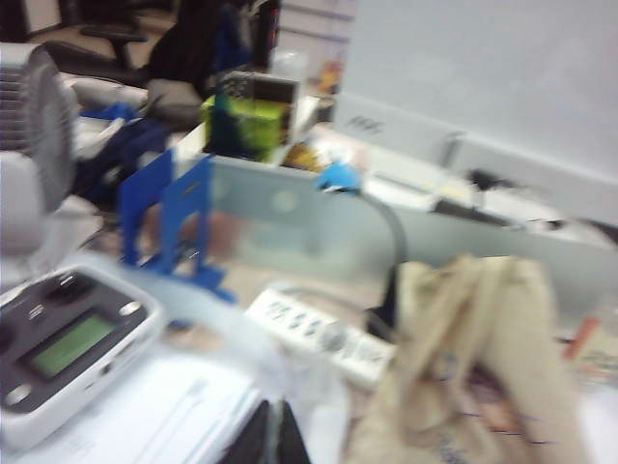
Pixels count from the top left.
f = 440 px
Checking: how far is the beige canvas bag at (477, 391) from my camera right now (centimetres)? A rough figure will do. 51 centimetres
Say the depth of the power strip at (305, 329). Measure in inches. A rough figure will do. 23 inches
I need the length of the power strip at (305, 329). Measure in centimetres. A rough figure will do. 19 centimetres
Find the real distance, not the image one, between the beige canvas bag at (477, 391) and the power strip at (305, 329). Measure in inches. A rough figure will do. 9 inches
